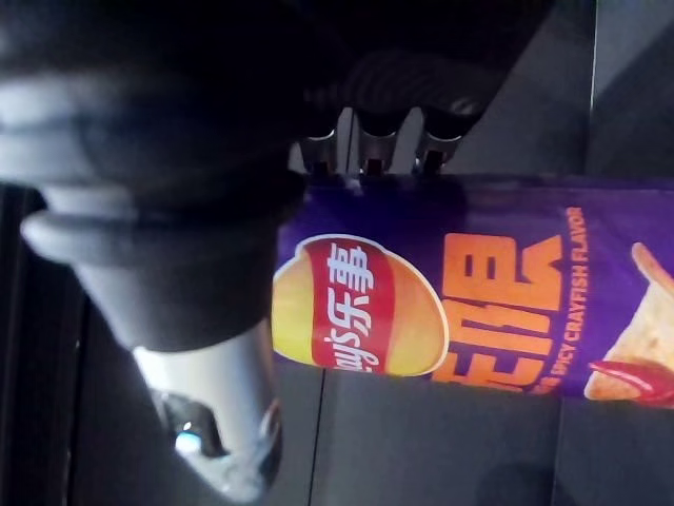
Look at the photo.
camera depth of the purple chips can seen at (x=474, y=285) (mm): 83
range point (x=403, y=267) to the purple chips can seen at (x=474, y=285) (mm): 18
range to point (x=611, y=162) (mm): 263
distance camera to point (x=403, y=267) (mm): 86
nearest pick (point (x=440, y=105), point (x=291, y=348)): point (x=440, y=105)
depth diff point (x=539, y=462) - point (x=653, y=390) (mm): 182
